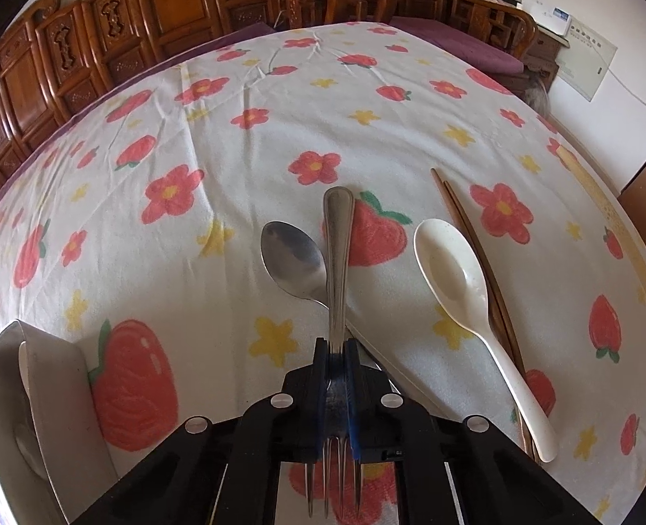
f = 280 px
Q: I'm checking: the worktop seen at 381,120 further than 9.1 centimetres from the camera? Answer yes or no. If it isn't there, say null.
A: yes
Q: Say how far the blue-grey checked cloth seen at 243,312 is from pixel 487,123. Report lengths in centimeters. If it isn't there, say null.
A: null
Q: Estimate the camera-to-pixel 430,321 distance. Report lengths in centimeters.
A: 13.2 centimetres
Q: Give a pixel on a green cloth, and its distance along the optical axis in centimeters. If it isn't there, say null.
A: null
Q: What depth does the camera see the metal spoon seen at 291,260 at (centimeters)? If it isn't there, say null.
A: 14.2 centimetres
